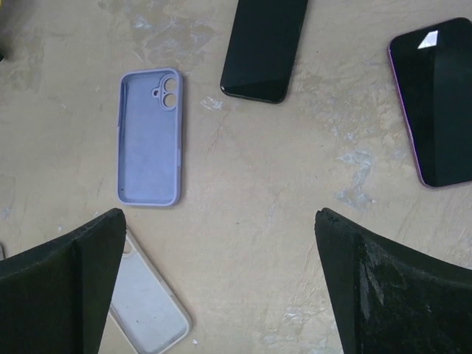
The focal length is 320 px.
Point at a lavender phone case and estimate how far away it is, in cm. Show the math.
Location: (149, 121)
Opposite edges: (148, 206), (151, 70)
Size in the image = sqrt((151 - 148)**2 + (206 - 70)**2) = 136 px
Physical size ~ 15.3 cm
Distance = focal length * physical size / size in the image = 320 * 15.3 / 136 = 36.0 cm
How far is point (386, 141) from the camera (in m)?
0.30
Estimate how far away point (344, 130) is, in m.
0.31
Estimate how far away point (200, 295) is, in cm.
34.7
